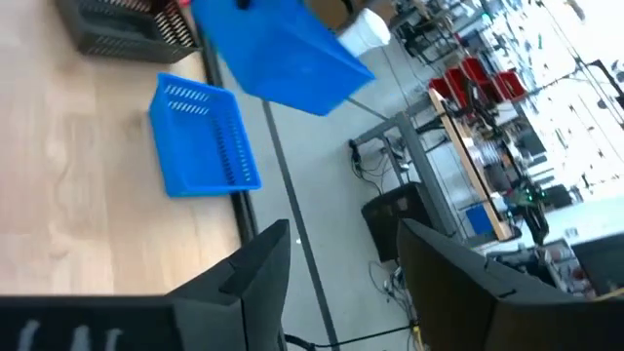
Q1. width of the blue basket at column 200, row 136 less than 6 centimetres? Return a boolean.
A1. false

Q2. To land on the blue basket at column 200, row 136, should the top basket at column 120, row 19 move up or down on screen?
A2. down

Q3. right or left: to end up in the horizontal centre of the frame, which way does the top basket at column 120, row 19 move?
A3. right

